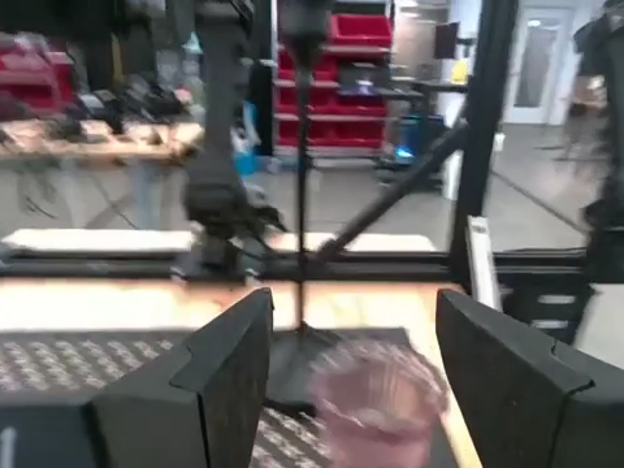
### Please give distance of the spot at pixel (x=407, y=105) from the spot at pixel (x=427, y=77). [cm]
33.2 cm

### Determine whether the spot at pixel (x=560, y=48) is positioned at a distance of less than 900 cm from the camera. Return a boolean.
true

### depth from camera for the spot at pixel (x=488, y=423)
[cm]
8.0 cm

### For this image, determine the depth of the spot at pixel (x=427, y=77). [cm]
392.3 cm

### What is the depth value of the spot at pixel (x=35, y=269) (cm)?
62.1 cm

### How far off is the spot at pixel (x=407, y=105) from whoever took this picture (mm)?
3913 mm

